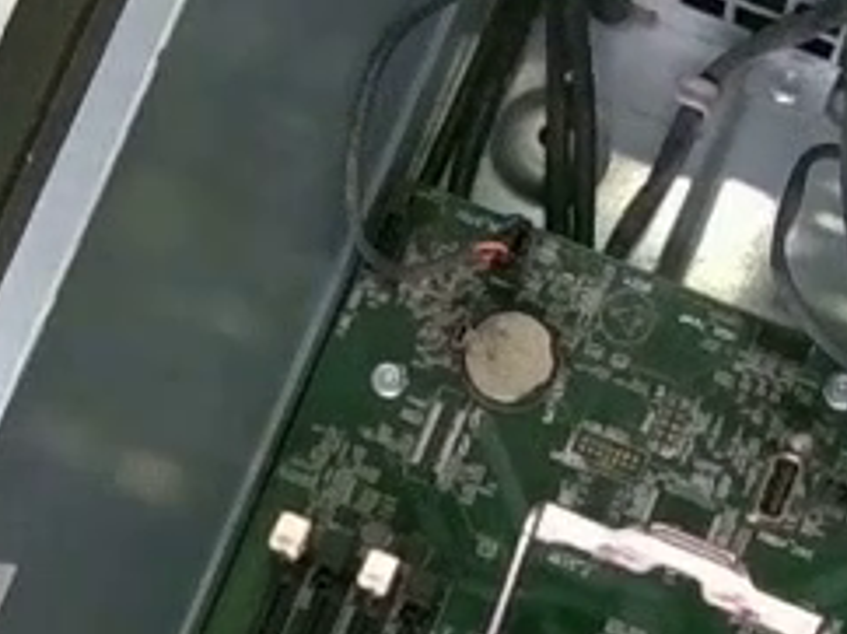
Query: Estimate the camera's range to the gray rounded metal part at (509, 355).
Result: Approximately 30.5 cm
